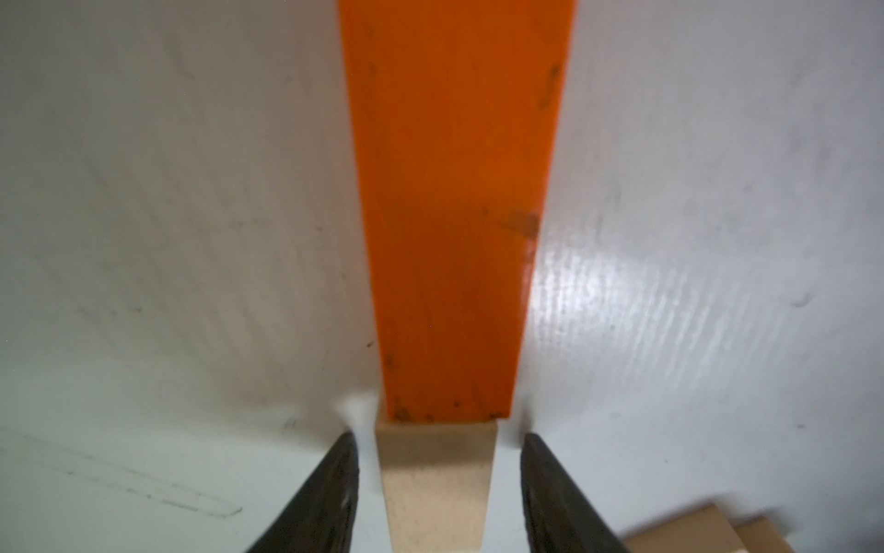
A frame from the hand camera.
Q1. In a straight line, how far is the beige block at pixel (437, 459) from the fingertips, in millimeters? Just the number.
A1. 21

